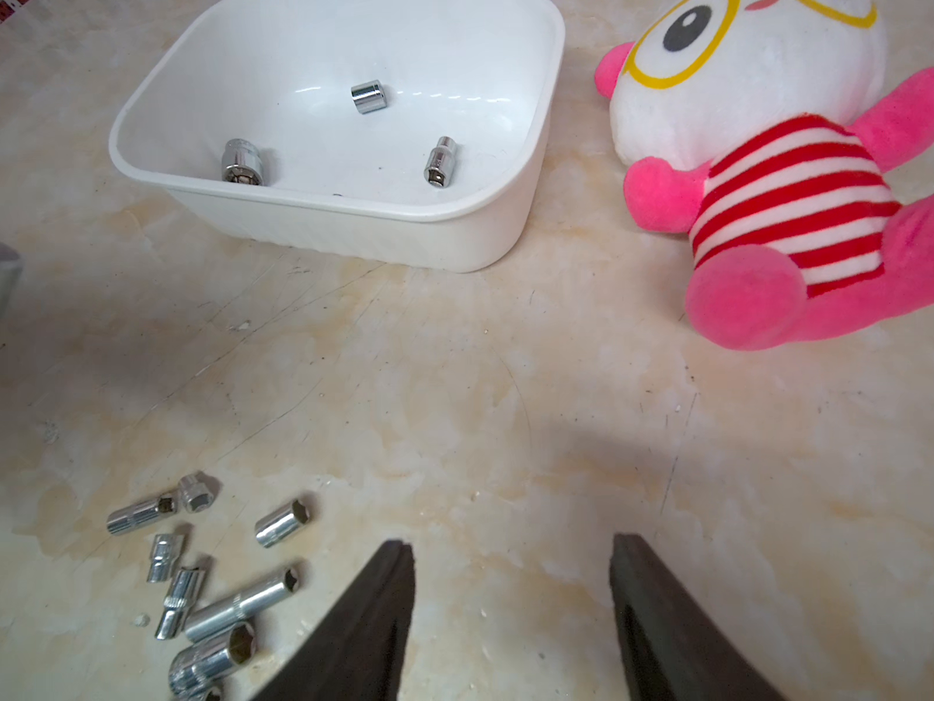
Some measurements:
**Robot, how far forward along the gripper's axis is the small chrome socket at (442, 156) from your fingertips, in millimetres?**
218 mm.

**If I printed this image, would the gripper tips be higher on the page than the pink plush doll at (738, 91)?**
No.

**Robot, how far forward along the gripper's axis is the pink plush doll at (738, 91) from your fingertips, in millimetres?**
134 mm.

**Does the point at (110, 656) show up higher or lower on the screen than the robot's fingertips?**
Lower.

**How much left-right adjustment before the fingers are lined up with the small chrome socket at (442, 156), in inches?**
1.7 in left.

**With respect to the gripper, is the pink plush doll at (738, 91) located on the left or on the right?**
Right.

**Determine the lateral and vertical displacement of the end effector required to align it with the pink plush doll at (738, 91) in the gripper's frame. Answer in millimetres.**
99 mm right; 104 mm up.

